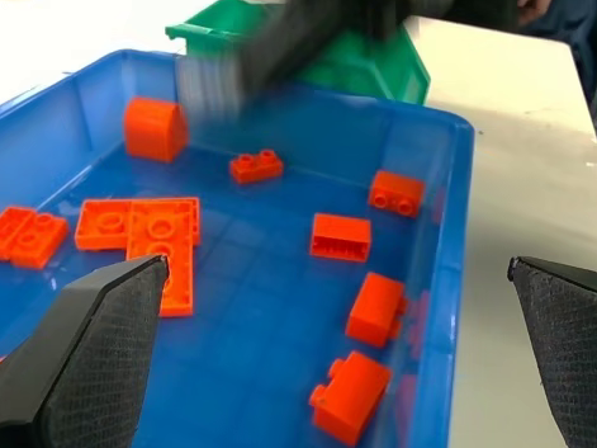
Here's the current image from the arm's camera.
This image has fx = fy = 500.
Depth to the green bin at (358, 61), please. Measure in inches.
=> 11.6 inches.
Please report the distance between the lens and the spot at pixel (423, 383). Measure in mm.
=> Approximately 145 millimetres.
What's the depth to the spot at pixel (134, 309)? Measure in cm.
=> I'd estimate 8.3 centimetres.
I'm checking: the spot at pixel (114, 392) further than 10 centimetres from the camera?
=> No
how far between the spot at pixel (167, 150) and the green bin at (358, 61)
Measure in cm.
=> Looks like 12.7 centimetres.
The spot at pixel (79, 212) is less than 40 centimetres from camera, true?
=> Yes
